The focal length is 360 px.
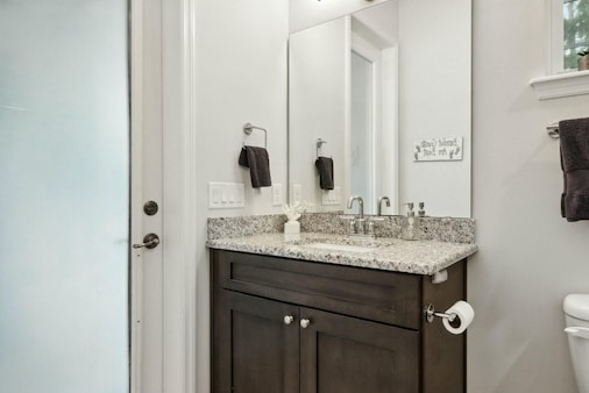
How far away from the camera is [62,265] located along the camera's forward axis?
1400 millimetres

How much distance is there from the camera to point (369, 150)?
1827 mm

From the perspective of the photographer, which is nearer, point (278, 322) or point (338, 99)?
point (278, 322)

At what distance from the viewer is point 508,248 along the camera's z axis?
139cm

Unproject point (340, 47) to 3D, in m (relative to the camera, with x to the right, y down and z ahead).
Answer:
(0.25, -0.80, 1.94)

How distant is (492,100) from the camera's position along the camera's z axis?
4.71ft

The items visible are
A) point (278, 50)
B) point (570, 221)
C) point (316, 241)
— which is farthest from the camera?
point (278, 50)

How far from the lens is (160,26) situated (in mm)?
1673

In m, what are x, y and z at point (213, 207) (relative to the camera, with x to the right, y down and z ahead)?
(-0.37, 0.05, 1.73)

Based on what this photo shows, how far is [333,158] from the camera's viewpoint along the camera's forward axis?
1995 mm

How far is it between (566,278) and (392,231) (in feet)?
2.32

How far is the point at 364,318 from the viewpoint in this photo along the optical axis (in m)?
1.18

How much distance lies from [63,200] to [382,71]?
1.46m

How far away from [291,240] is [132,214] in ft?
2.28

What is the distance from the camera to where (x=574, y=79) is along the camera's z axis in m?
1.23

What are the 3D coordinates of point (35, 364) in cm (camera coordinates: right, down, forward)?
(-90, 59, 135)

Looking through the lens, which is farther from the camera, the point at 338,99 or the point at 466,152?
the point at 338,99

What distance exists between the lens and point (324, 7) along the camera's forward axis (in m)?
2.01

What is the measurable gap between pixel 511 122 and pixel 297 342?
1202 millimetres

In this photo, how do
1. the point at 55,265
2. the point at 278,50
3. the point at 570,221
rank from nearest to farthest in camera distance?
the point at 570,221 → the point at 55,265 → the point at 278,50

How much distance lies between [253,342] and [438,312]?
0.77 m

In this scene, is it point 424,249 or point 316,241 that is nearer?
point 424,249

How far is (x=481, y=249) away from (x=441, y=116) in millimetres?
597
